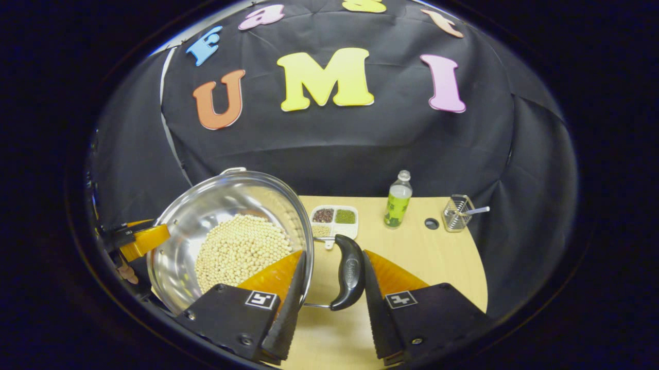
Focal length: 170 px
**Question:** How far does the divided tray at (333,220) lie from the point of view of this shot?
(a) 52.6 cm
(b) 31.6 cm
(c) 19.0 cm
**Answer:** (a)

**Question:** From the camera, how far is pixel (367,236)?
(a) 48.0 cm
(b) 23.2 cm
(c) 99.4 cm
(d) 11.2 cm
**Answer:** (a)

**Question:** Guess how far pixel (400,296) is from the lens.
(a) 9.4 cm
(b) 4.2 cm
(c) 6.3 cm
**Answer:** (c)

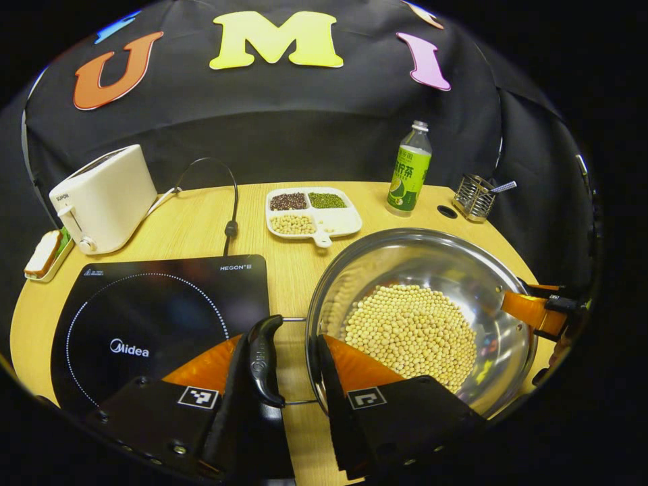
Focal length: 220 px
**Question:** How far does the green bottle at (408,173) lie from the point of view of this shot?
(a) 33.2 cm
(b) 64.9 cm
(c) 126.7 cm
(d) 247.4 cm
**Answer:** (a)

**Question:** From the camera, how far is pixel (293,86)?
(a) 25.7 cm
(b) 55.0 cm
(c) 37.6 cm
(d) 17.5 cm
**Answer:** (c)

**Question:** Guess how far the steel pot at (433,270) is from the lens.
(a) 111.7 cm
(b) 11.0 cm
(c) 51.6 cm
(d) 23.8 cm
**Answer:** (d)

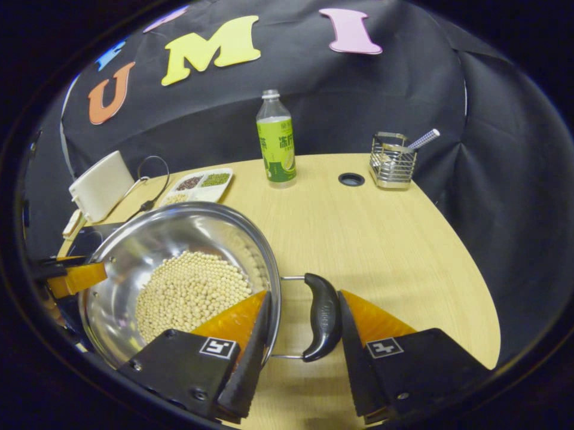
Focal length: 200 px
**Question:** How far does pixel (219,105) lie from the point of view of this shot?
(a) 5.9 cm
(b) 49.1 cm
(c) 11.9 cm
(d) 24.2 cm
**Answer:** (b)

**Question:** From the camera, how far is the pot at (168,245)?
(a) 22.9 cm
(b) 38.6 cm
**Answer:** (a)

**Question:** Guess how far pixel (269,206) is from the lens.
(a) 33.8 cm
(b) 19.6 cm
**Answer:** (a)

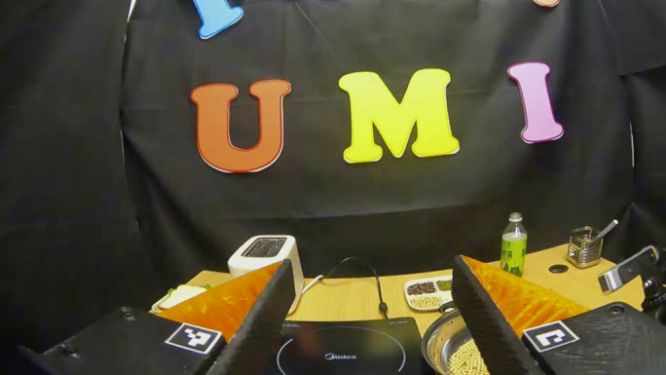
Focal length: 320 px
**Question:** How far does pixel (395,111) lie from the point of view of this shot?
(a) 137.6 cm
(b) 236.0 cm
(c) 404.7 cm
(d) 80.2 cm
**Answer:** (d)

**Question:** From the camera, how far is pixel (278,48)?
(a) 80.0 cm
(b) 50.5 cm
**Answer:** (a)

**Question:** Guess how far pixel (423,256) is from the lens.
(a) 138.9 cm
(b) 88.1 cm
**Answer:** (b)

